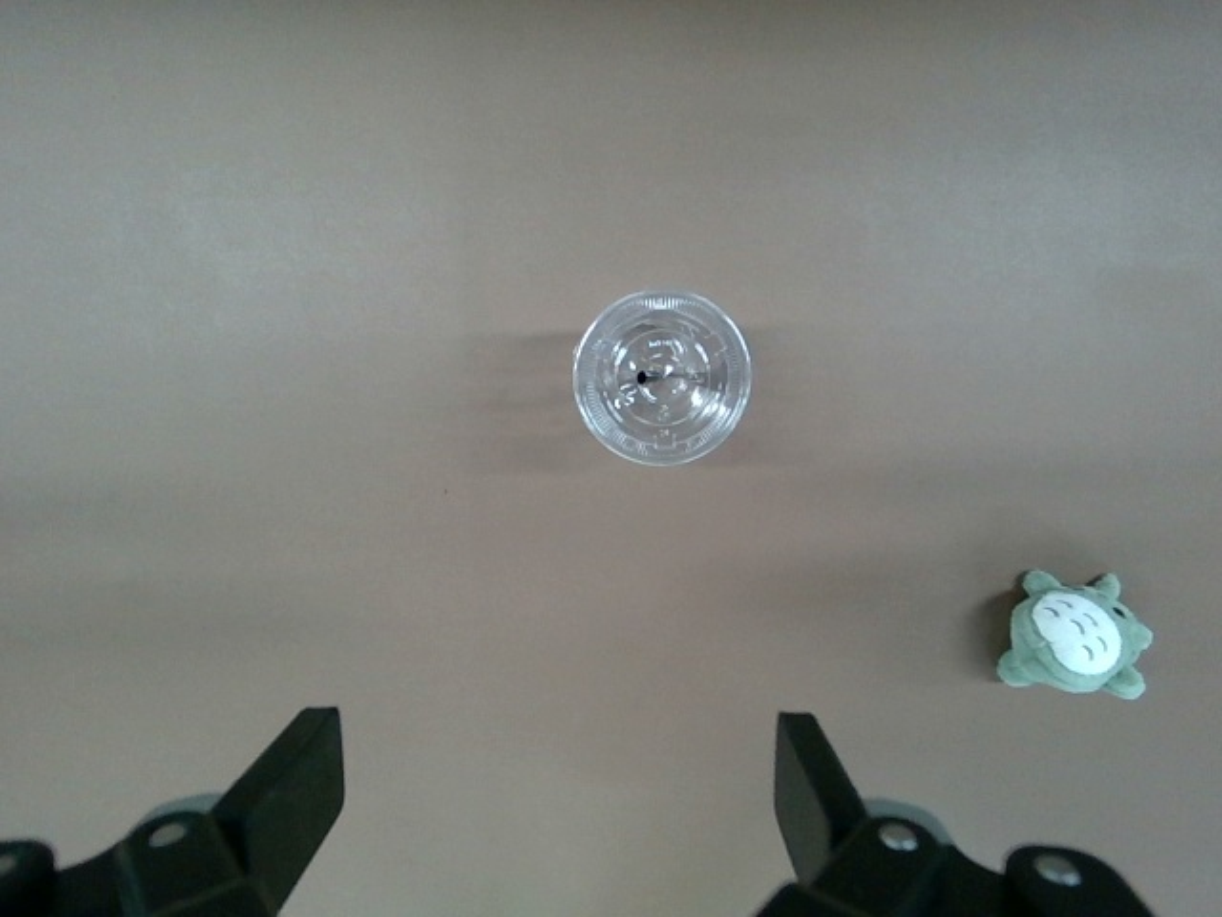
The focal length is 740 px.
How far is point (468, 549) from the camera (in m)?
0.58
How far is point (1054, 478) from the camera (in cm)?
57.7
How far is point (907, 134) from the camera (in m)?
0.53
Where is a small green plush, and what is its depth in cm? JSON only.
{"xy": [1075, 640], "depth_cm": 53.5}
